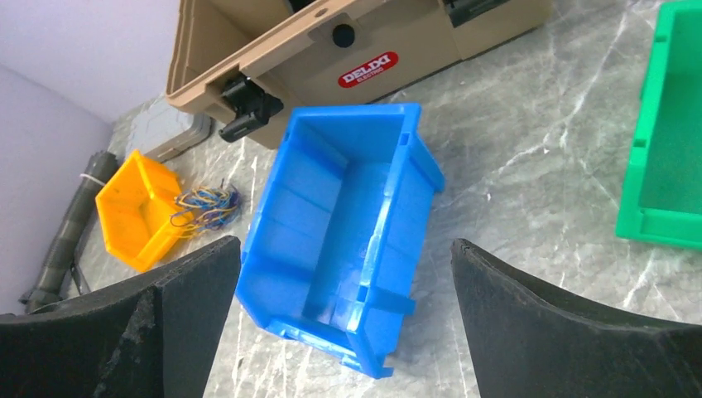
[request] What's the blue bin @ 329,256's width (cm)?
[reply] About 17.3 cm across.
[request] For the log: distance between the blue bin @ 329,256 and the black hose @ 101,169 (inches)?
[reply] Approximately 24.8 in.
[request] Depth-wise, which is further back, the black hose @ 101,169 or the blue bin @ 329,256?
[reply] That's the black hose.
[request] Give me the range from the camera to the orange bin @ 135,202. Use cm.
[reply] Roughly 67.4 cm from the viewpoint.
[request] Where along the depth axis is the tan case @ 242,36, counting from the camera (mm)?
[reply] Maybe 576 mm.
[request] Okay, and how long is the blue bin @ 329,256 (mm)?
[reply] About 243 mm, I think.
